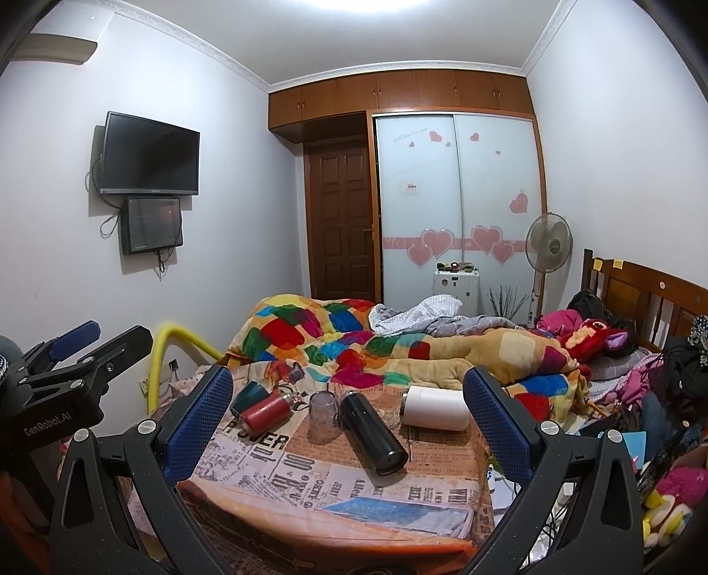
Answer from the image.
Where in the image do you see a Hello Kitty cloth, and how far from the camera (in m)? There isn't a Hello Kitty cloth in this view.
From the viewpoint of this shot, is the newspaper-print cloth at column 310, row 482 under 0.2 metres away? (Y/N) N
For this image, determine the depth of the red flask. Roughly is fine. Tell me briefly. 0.5 metres.
Is the dark green cup at a shallower depth than point column 234, row 151? (Y/N) Y
Determine whether point column 245, row 170 or point column 160, row 264 is closer to the camera. Answer in a sentence. Point column 160, row 264 is nearer the lens.
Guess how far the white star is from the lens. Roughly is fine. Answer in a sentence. The camera can't see the white star from here.
ok so point column 346, row 103 and the black flask, which one is further away from the camera in this shot
Answer in a sentence. My answer is point column 346, row 103.
